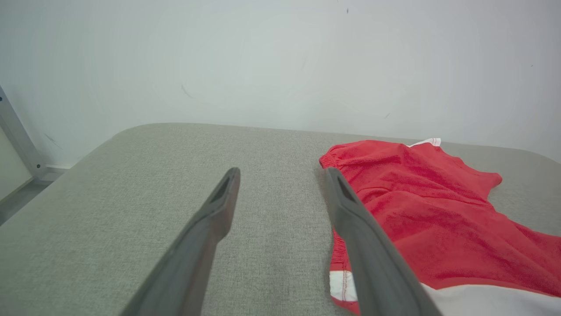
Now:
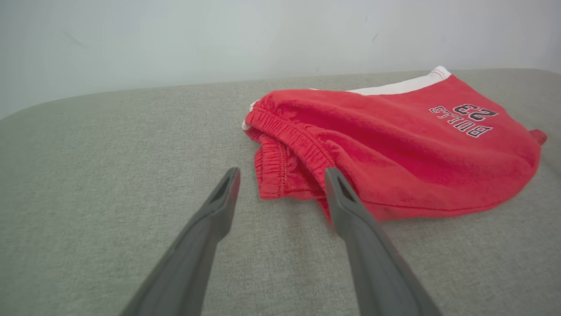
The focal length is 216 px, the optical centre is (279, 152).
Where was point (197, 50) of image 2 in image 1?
[260, 108]
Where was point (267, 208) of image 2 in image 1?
[312, 186]
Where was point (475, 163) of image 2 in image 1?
[441, 180]
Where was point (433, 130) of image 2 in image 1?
[416, 162]
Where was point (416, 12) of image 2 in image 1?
[417, 102]
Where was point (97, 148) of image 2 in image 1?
[209, 146]
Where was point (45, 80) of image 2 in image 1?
[152, 111]
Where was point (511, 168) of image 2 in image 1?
[468, 188]
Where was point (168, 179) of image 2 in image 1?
[254, 165]
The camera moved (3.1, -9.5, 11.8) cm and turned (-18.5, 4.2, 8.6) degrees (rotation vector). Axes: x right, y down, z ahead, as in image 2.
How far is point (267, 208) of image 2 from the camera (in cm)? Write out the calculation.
Match in image 1: (312, 186)
Lens distortion: small
Corrected for the turn = (312, 186) rotated by (18.5, -4.2, -8.6) degrees = (295, 112)
Parallax in y = 112 - 208 = -96 px
Pixels from centre = 112 - 152 = -40 px
Depth = (focal length * move down - pixels from centre * move ahead) / parallax = (216 * (-9.5) - (-40) * 11.8) / (-96) = (-2052 - (-472)) / (-96) = -1580 / (-96) = 16.5 cm
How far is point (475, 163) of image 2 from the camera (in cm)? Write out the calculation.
Match in image 1: (441, 180)
Lens distortion: too large to triangulate
Depth ≈ 17.0 cm
